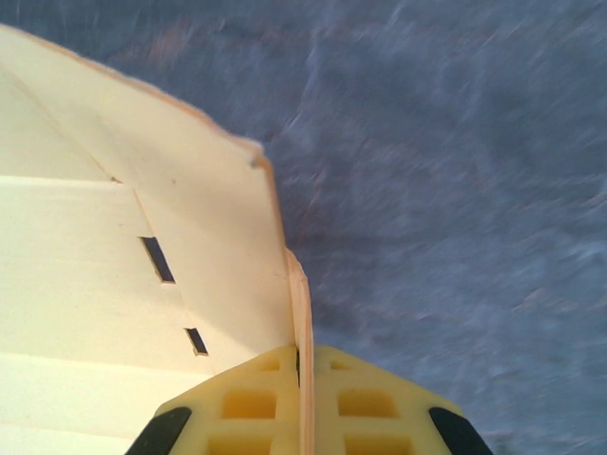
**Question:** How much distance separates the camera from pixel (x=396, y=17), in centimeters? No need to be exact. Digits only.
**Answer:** 15

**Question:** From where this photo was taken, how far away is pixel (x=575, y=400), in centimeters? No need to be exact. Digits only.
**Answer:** 17

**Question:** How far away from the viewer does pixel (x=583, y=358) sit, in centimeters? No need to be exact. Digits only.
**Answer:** 17

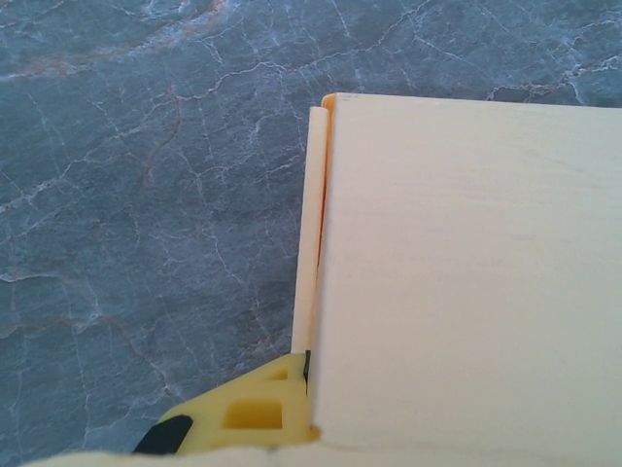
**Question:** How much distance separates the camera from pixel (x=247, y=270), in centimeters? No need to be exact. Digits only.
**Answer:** 14

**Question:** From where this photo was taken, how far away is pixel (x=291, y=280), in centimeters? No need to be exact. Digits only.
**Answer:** 14

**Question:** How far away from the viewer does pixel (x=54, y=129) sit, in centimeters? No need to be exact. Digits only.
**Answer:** 15

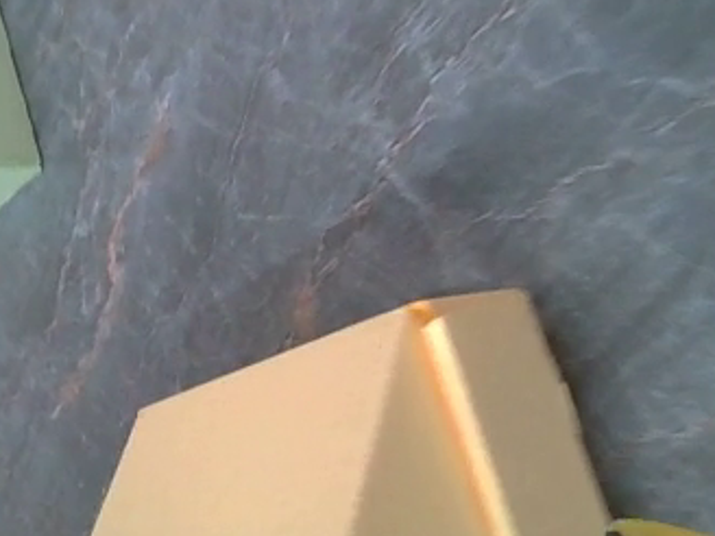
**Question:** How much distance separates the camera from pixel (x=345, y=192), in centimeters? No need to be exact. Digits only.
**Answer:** 28

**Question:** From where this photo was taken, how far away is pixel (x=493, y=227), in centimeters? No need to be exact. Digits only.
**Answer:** 25

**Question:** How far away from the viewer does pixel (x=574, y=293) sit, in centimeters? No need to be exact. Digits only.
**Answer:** 24

